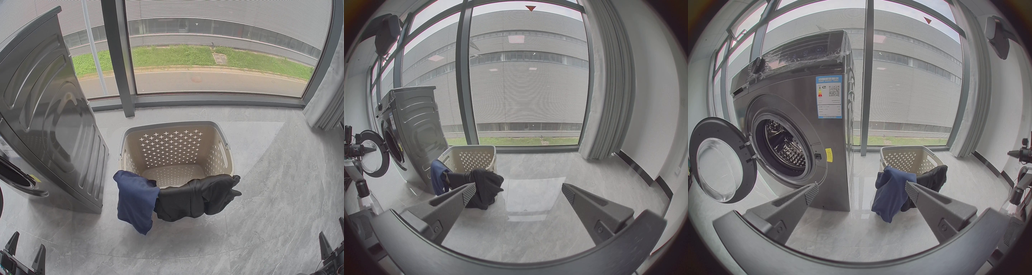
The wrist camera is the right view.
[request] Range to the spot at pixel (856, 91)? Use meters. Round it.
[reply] Estimated at 0.85m.
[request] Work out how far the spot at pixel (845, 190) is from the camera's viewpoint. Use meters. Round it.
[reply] The depth is 0.38m.
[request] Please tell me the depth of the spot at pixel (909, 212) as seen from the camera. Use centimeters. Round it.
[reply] Maybe 48cm.
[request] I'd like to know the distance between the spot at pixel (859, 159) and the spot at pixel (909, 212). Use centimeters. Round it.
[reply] Roughly 69cm in a straight line.
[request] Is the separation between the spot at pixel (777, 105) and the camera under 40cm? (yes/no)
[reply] yes
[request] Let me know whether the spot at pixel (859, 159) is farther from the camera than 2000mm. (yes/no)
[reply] no
